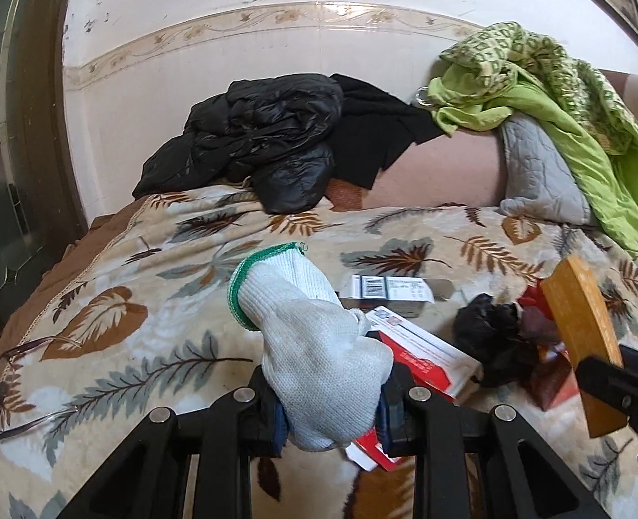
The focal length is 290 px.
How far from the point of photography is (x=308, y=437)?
77mm

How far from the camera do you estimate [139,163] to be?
81.5cm

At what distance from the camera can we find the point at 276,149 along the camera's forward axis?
0.542 metres

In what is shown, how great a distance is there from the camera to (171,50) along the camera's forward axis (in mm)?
641

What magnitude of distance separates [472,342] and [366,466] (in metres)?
0.133

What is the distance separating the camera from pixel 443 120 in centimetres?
62.5

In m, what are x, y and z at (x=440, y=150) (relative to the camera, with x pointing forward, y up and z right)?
(0.612, 0.269, 0.293)

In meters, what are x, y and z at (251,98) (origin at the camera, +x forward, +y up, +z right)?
(0.567, 0.370, -0.158)

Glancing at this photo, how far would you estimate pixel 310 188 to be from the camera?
1.821 ft

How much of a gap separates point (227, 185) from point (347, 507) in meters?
0.601

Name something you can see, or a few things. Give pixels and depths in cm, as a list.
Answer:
- barcoded box [391,294]: 27.5 cm
- black crumpled bag [495,334]: 19.6 cm
- grey pillow [542,176]: 49.1 cm
- white knit glove [315,342]: 8.4 cm
- black jacket [260,143]: 54.6 cm
- leaf-patterned blanket [125,291]: 32.2 cm

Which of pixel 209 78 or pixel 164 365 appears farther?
pixel 209 78

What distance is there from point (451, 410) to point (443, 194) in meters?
0.658

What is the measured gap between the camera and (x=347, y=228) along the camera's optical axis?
19.82 inches

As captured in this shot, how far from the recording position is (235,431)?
0.061 meters

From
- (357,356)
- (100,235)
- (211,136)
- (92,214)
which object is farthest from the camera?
(92,214)

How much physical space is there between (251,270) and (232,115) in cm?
57.9

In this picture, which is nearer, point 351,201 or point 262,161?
point 262,161
